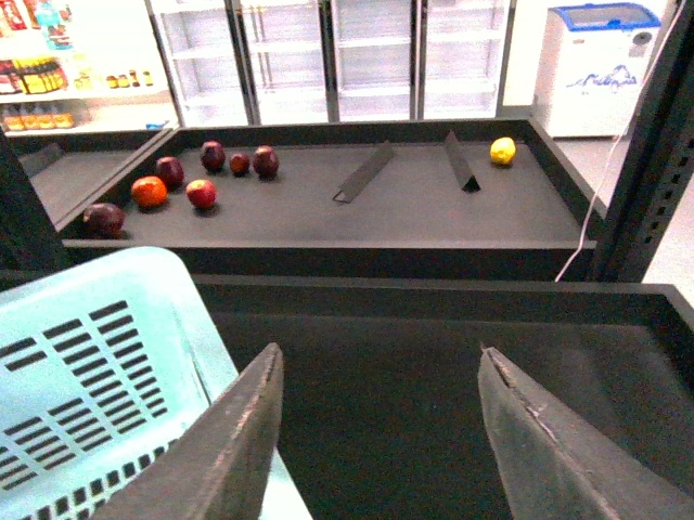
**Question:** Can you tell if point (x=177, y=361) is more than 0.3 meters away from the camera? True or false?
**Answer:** True.

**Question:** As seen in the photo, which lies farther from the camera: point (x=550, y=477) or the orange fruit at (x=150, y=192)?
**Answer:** The orange fruit at (x=150, y=192).

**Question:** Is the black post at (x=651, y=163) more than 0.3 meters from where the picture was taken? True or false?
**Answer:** True.

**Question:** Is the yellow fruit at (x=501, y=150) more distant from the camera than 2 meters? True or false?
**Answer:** False.

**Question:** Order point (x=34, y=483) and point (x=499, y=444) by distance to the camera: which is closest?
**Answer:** Point (x=499, y=444).

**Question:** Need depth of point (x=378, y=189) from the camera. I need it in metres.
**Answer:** 1.129 meters.

